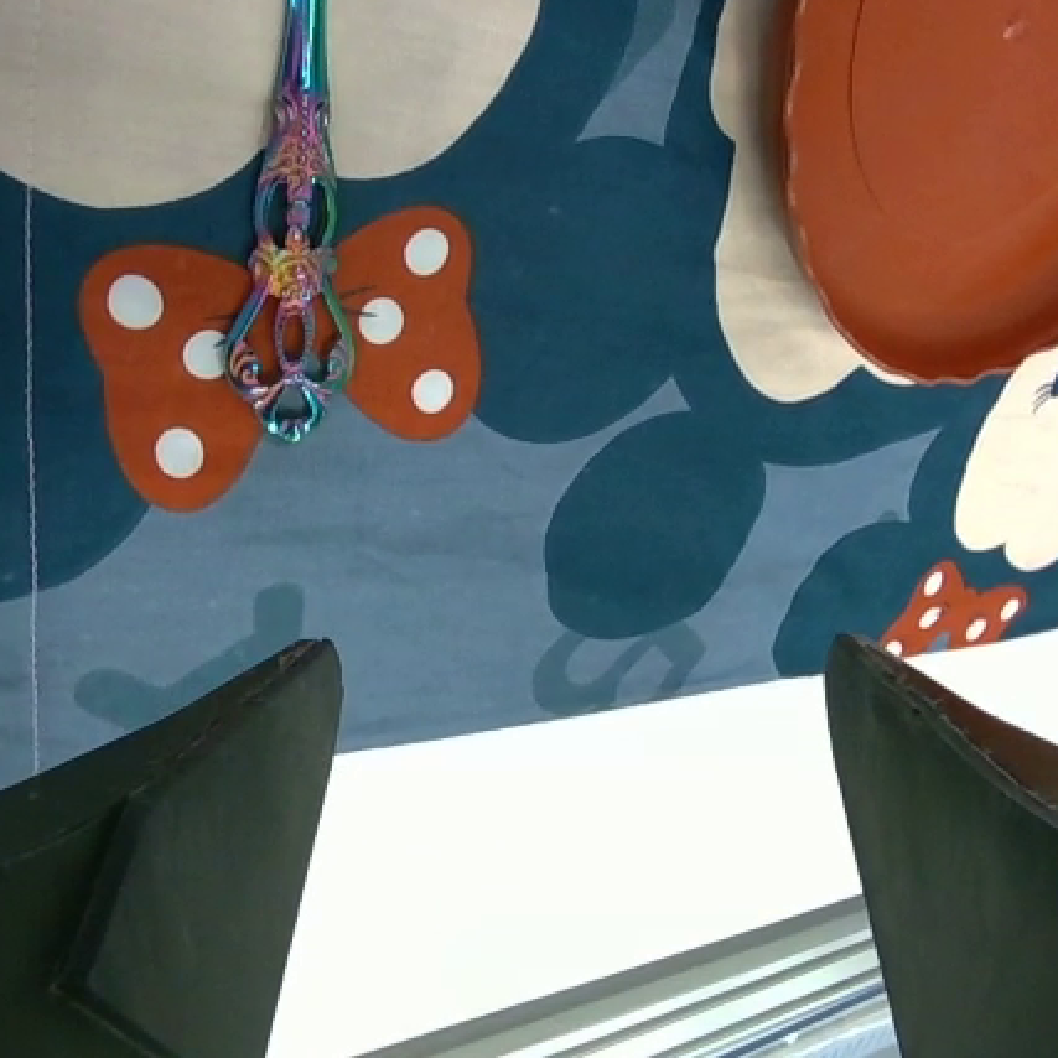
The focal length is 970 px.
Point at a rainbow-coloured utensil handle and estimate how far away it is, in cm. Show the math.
Location: (293, 211)
Opposite edges: (279, 438), (324, 32)
Size in pixels = sqrt((324 - 279)**2 + (438 - 32)**2) = 408 px
True size ~ 7.6 cm
Distance = focal length * true size / size in pixels = 970 * 7.6 / 408 = 18.1 cm
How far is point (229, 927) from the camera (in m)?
0.103
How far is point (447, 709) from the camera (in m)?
0.263
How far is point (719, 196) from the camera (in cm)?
22.2
